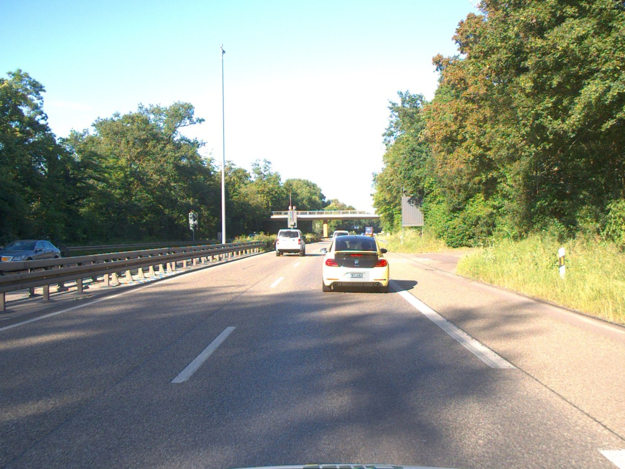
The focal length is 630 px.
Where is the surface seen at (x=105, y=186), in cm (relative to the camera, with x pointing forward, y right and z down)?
(6076, -1989, -442)

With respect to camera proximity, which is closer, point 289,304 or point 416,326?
point 416,326

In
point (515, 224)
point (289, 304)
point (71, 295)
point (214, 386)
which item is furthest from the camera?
point (515, 224)

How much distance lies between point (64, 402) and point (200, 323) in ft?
17.1

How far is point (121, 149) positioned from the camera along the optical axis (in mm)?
70557

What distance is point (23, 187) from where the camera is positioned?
44332 mm

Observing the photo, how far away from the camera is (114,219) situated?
66.9m

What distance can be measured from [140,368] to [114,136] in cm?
7397

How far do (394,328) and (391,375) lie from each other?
361 cm

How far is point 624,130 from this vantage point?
17.0 m

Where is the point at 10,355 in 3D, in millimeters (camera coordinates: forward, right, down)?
(8055, -3831, 1459)

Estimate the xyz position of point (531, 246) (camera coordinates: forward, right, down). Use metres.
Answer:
(24.69, 8.61, 0.45)

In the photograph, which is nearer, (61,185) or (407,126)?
(61,185)

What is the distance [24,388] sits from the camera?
634 centimetres

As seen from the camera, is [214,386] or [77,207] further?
[77,207]

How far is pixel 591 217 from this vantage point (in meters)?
20.4

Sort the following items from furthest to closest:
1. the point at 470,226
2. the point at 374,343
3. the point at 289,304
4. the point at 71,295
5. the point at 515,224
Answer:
the point at 470,226
the point at 515,224
the point at 71,295
the point at 289,304
the point at 374,343

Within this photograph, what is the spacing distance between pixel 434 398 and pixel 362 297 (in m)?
9.73

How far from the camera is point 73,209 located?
56.9 m

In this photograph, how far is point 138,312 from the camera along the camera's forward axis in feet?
40.8

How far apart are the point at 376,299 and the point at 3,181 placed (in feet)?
115

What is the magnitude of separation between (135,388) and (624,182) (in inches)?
658

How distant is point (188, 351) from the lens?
27.6 ft
